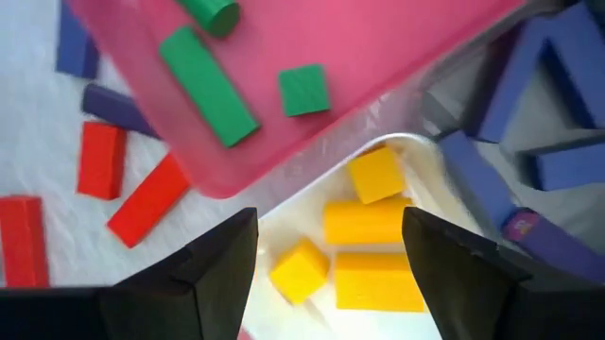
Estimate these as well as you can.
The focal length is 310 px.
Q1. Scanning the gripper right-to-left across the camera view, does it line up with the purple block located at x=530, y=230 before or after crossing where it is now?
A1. before

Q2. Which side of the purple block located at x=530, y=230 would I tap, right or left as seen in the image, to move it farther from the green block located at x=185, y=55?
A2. left

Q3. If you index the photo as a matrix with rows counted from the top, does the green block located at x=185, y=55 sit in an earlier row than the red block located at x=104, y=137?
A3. yes

